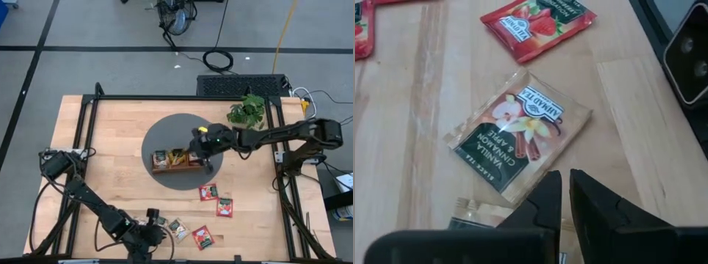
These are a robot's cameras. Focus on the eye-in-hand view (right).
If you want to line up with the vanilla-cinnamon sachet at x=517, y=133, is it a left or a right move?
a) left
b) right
a) left
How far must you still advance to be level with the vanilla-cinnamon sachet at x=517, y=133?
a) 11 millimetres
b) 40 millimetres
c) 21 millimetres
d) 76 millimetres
b) 40 millimetres
